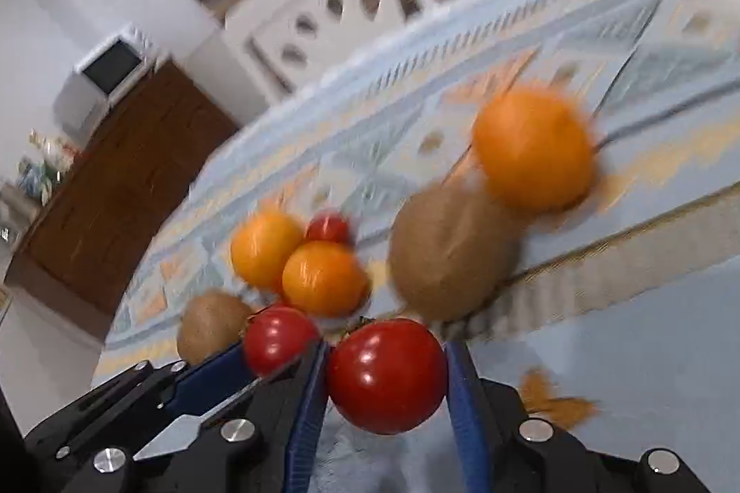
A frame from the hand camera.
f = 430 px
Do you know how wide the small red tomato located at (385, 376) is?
0.032m.
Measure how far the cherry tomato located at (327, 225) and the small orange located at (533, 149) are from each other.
0.143m.
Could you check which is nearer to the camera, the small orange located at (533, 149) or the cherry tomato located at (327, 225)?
The small orange.
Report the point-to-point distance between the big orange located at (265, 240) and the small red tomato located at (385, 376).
0.188m.
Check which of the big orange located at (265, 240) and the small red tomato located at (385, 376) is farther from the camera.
The big orange.
